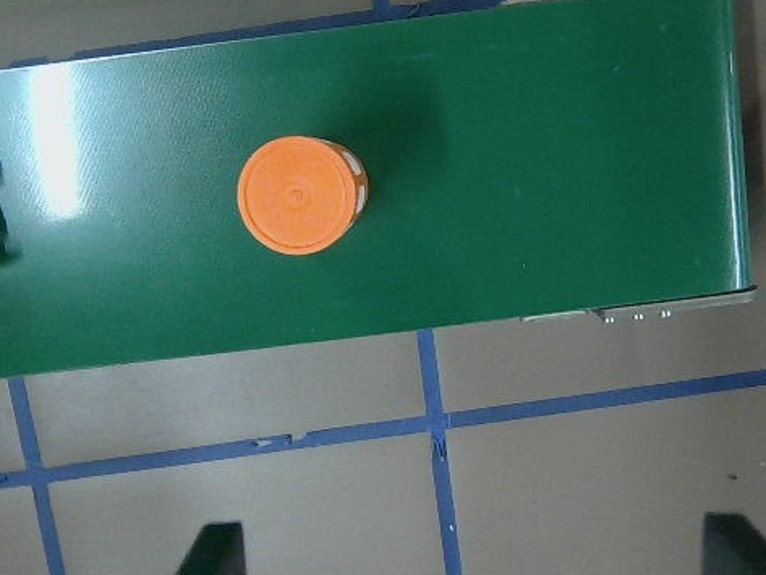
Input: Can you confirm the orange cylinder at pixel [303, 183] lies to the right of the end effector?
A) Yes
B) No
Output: B)
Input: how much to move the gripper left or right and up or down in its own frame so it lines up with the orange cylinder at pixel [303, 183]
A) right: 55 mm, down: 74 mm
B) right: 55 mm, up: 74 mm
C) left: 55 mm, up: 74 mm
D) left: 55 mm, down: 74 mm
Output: C)
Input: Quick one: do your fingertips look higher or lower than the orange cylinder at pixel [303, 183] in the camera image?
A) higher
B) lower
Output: B)
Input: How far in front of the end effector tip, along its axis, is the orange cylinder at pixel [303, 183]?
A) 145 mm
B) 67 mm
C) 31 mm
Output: A)
